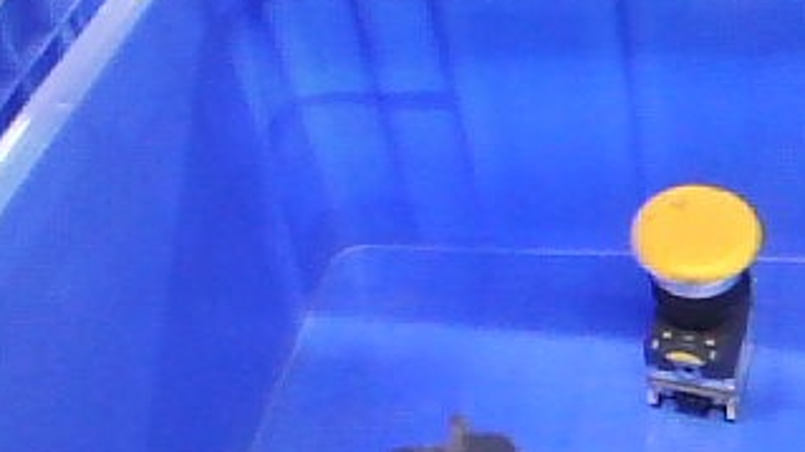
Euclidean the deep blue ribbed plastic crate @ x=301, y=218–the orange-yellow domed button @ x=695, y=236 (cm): 16
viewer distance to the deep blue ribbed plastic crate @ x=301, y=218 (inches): 18
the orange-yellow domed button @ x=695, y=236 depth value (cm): 36
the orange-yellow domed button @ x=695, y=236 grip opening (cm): 4
